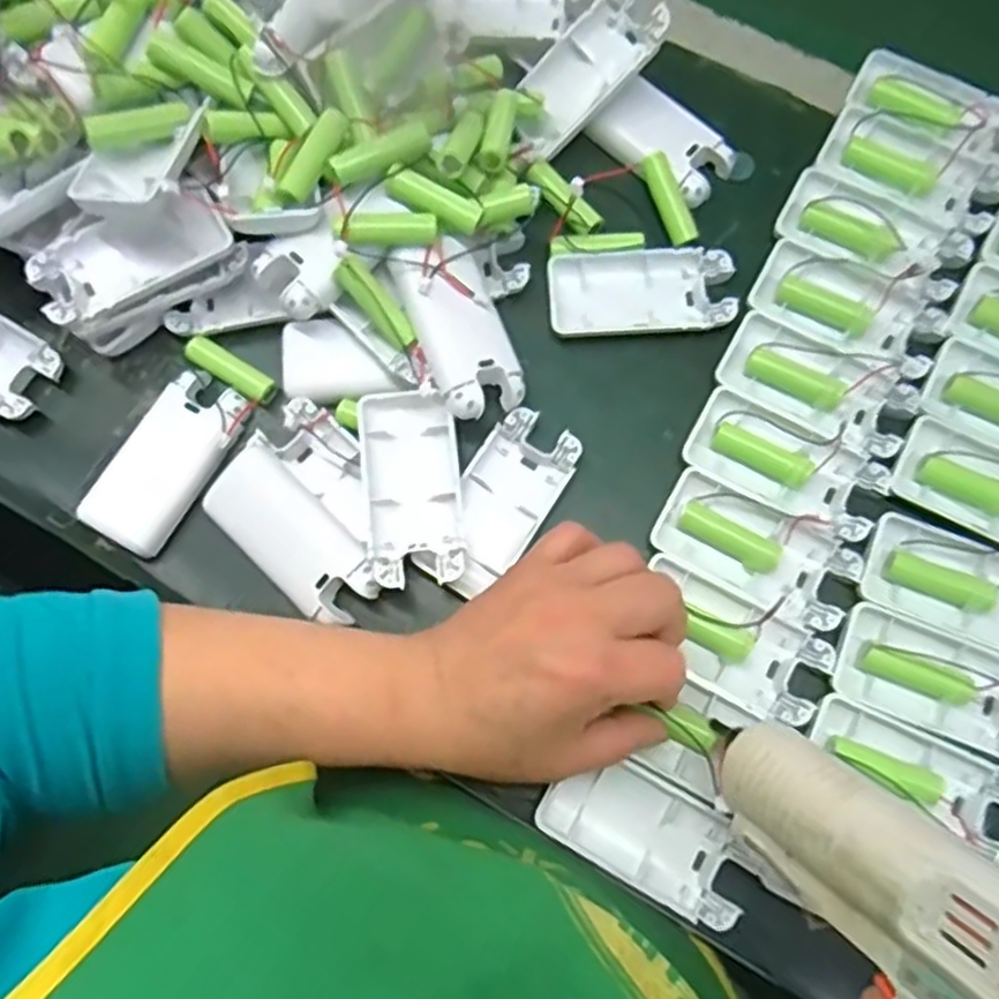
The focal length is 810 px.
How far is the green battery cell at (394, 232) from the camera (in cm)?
38.5
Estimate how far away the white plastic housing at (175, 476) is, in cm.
39.9
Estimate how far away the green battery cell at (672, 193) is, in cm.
43.2
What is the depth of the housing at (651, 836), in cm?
36.1
